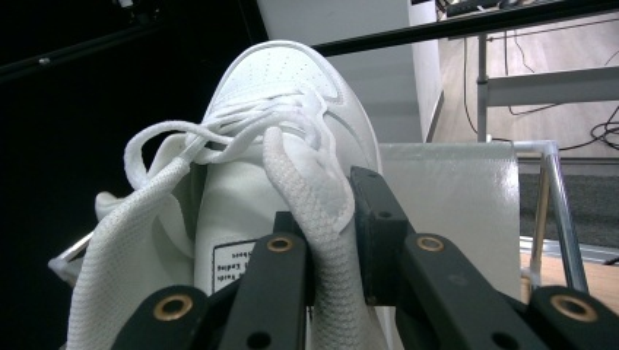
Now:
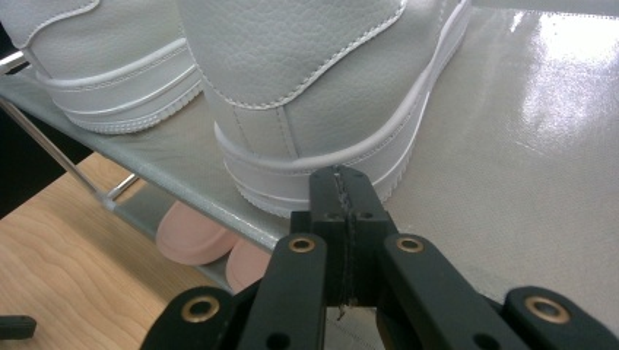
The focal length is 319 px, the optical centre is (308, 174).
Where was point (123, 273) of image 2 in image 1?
out of view
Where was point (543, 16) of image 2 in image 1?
[447, 162]
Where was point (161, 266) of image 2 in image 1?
out of view
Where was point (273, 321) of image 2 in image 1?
on the gripper
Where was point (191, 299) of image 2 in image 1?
on the gripper
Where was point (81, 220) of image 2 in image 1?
out of view
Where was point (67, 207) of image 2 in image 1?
out of view
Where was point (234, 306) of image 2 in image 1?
on the gripper
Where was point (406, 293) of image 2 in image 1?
on the gripper
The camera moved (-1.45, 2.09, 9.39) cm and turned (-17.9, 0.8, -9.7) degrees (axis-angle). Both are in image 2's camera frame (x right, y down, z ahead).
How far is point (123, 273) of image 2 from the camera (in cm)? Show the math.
Match in image 1: out of view, so can't triangulate
Depth: about 34.2 cm
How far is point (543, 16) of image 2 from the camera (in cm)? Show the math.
Match in image 1: (447, 162)
Lens distortion: small
With the camera's turn undone = (447, 162) rotated by (17.9, -0.8, 9.7) degrees = (457, 84)
Disparity in x = 457 - 543 = -86 px
Pixels from centre = 457 - 308 = 149 px
Depth = (focal length * move right - pixels from centre * move ahead) / disparity = (319 * (-1.45) - 149 * 9.39) / (-86) = (-462.55 - 1399.11) / (-86) = -1861.66 / (-86) = 21.6 cm
